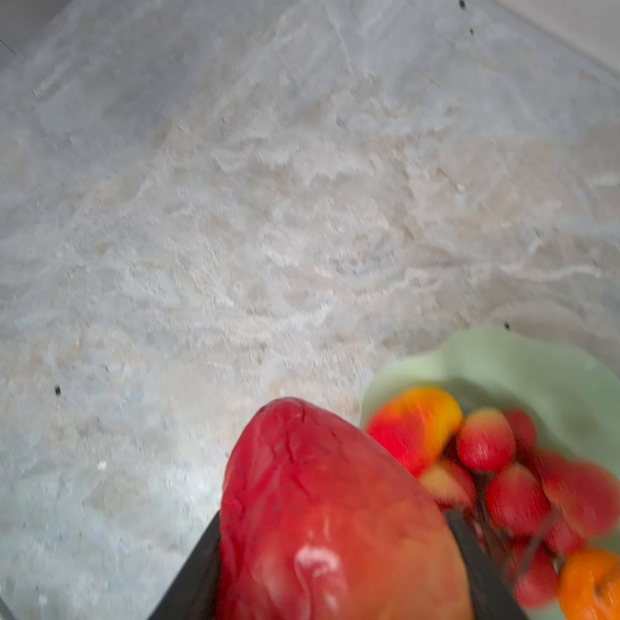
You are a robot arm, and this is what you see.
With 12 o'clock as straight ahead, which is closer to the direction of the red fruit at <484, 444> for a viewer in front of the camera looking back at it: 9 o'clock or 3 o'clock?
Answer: 9 o'clock
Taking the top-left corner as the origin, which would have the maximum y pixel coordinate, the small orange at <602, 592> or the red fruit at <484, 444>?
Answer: The small orange
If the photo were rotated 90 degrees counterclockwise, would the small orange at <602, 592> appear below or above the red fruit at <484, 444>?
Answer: Above
